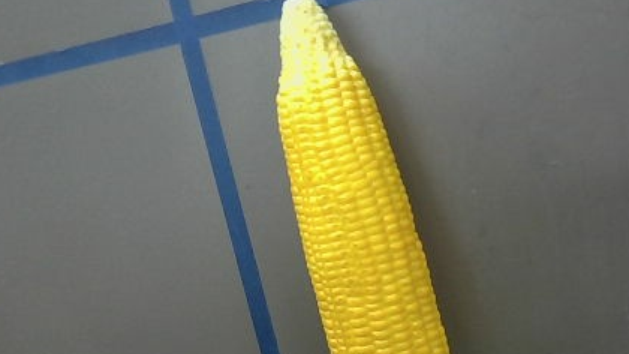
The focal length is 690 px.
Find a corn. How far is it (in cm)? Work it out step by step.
Location: (366, 260)
Edges: (298, 220), (405, 192)
Span in pixels = √((405 − 298)² + (220 − 192)²) = 111 px
Real span ≈ 4.6 cm
Distance from the camera = focal length × real span / span in pixels = 690 × 4.6 / 111 = 28.6 cm
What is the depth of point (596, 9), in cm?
27.8
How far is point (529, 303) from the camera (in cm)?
31.4
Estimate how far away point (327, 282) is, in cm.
28.7
